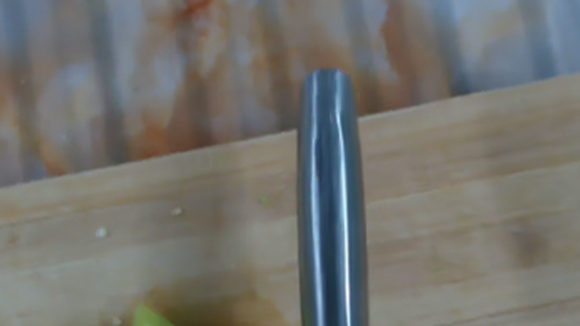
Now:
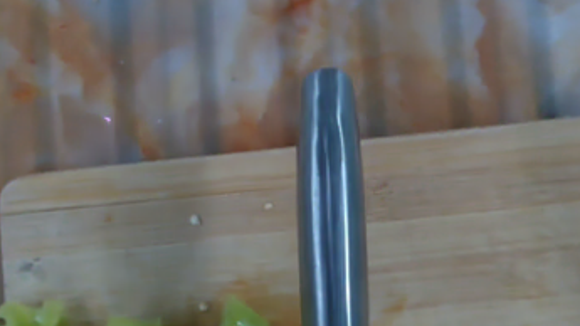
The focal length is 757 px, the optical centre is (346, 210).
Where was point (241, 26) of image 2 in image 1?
[142, 34]
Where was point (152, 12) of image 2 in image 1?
[51, 30]
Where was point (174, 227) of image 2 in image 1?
[80, 243]
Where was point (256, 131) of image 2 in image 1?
[164, 139]
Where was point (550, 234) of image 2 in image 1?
[471, 212]
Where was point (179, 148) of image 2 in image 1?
[86, 164]
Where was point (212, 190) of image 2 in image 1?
[118, 201]
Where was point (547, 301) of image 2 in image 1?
[474, 282]
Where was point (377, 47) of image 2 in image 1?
[281, 43]
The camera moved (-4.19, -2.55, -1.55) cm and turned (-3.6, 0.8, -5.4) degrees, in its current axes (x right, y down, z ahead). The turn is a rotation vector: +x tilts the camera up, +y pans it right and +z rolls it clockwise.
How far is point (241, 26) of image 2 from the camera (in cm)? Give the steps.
In image 1: (142, 34)
Lens distortion: small
Without the rotation = (142, 34) rotated by (3.6, -0.8, 5.4) degrees = (147, -37)
Parallax in x = 147 - 241 = -94 px
Pixels from centre = 147 - 346 = -199 px
Depth = (focal length · move right - pixels from centre · move ahead) / parallax = (757 · (-4.19) - (-199) · (-1.55)) / (-94) = (-3171.83 - 308.45) / (-94) = -3480.28 / (-94) = 37.0 cm
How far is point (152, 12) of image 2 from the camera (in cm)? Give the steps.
In image 1: (51, 30)
Lens distortion: small
Without the rotation = (51, 30) rotated by (3.6, -0.8, 5.4) degrees = (54, -51)
Parallax in x = 54 - 152 = -98 px
Pixels from centre = 54 - 346 = -292 px
Depth = (focal length · move right - pixels from centre · move ahead) / parallax = (757 · (-4.19) - (-292) · (-1.55)) / (-98) = (-3171.83 - 452.6) / (-98) = -3624.43 / (-98) = 37.0 cm
